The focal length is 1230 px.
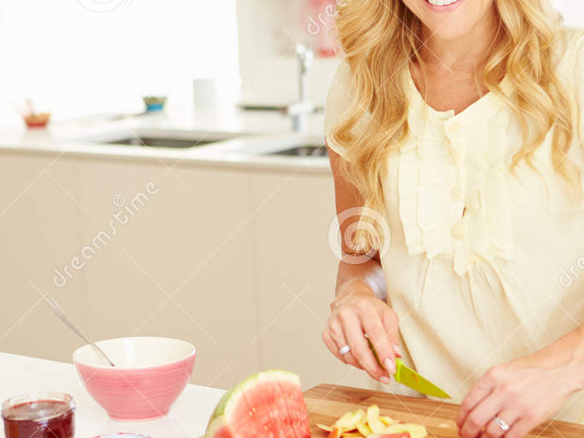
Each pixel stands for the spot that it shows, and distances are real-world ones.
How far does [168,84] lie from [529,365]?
633cm

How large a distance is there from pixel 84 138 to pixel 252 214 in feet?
3.03

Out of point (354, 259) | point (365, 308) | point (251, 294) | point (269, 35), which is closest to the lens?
point (365, 308)

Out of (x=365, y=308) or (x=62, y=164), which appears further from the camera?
(x=62, y=164)

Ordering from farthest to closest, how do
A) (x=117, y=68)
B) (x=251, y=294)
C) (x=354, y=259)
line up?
(x=117, y=68), (x=251, y=294), (x=354, y=259)

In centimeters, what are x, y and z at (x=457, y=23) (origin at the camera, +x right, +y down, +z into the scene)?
(24, -28, 177)

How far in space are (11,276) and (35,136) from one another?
20.1 inches

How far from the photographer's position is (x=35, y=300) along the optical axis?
4059 millimetres

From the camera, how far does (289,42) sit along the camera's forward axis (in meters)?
5.98

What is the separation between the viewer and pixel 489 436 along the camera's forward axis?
58.3 inches

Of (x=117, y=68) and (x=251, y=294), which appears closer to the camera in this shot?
(x=251, y=294)

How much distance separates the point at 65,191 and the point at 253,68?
2058 mm

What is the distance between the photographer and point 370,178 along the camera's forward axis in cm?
189

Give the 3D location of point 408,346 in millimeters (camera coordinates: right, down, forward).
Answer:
(181, 199, 1927)

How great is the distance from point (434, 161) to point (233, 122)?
2.57 meters

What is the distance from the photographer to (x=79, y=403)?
180 centimetres

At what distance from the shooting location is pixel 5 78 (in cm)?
657

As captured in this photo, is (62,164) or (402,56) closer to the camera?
(402,56)

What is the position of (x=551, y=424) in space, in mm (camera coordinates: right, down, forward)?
(328, 259, 1558)

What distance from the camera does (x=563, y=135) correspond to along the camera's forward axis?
1728mm

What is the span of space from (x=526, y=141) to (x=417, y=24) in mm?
298

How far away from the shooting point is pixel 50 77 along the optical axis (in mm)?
6866

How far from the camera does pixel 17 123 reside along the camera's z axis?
21.5 ft
